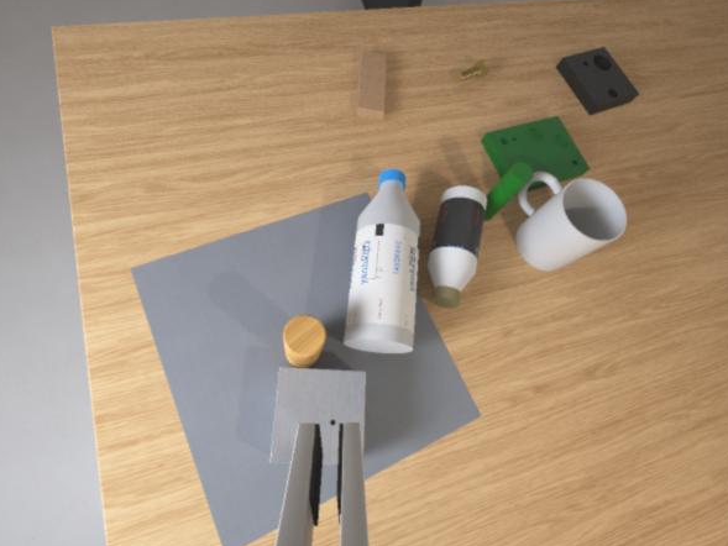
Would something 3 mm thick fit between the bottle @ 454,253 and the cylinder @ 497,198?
Yes
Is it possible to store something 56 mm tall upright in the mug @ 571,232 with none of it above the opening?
Yes
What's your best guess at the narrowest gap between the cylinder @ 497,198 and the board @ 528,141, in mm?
Around 35 mm
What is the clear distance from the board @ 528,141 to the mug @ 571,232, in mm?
Around 14 mm
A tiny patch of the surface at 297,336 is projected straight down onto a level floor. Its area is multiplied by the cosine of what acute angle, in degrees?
Around 0°
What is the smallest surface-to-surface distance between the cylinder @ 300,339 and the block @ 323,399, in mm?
Around 5 mm
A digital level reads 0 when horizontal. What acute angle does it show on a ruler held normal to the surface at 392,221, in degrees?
Around 85°
